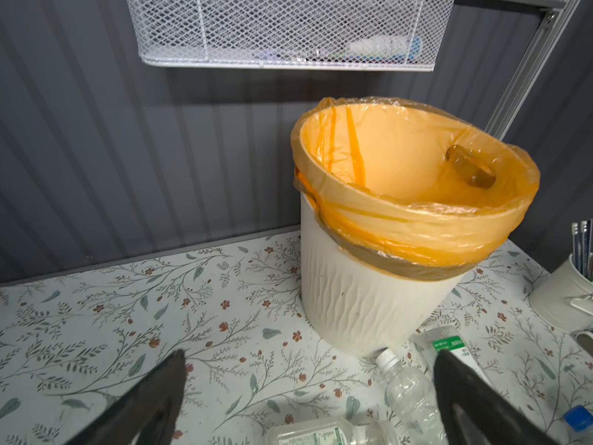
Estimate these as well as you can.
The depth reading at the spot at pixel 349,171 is 44.1 centimeters.
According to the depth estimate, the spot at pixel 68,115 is 37.9 centimeters from the camera.
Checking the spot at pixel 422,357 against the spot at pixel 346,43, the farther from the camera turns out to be the spot at pixel 422,357.
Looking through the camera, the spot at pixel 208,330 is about 42.9 centimeters away.
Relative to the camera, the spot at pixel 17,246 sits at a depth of 47.2 centimeters.
